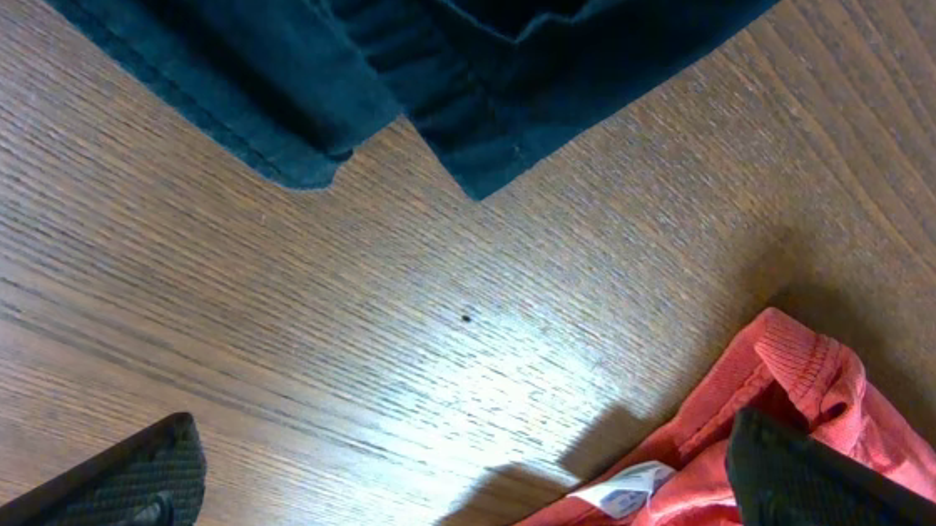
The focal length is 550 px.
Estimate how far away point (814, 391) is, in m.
0.165
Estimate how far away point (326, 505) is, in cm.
19.7
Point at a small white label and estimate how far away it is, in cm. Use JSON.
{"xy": [619, 496], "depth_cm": 20.4}
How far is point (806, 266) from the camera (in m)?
0.171
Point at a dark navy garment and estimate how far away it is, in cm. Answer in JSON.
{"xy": [298, 40], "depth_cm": 9.0}
